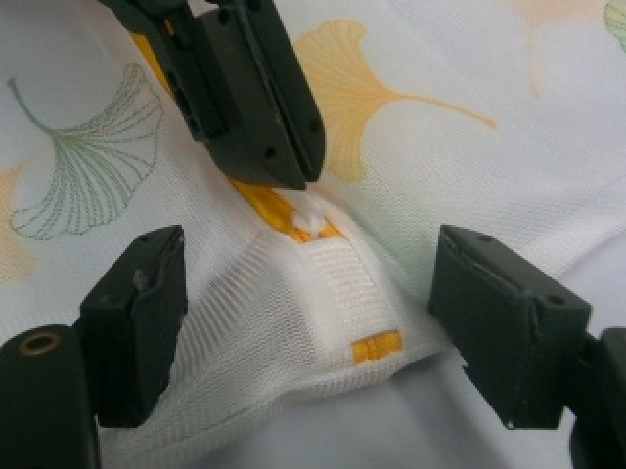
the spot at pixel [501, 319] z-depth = 71 millimetres.
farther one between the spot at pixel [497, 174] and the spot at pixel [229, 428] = The spot at pixel [497, 174].
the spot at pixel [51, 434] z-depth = 42 millimetres.
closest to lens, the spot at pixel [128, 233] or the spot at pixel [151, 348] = The spot at pixel [151, 348].
